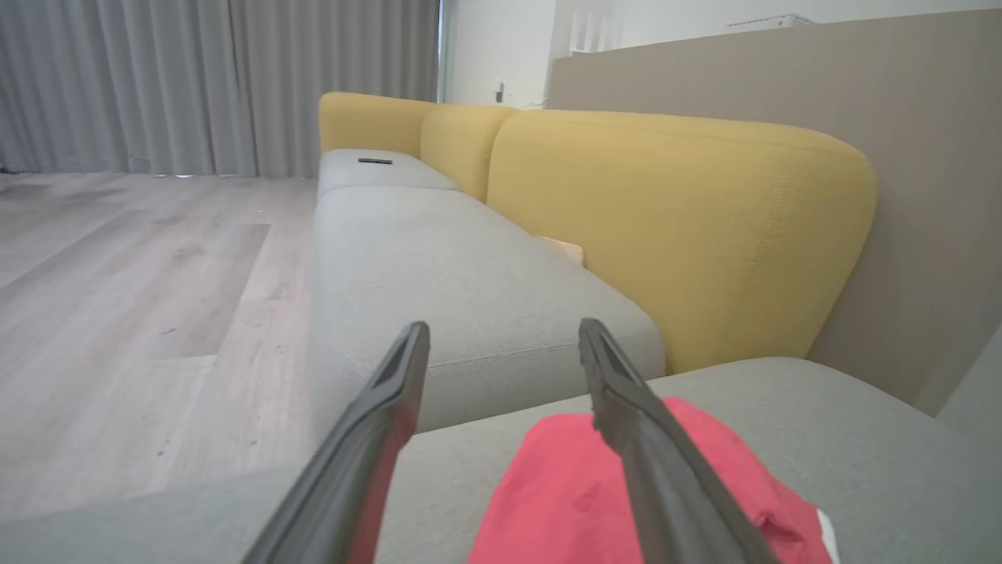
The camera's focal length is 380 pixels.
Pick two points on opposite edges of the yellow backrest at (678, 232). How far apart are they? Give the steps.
True span: about 48.4 cm
Opposite edges: (668, 365), (687, 117)
Span in pixels = sqrt((687 - 668)^2 + (365 - 117)^2) = 249 px
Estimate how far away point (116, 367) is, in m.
0.871
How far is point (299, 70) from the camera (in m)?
2.836
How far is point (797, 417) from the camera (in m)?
0.404
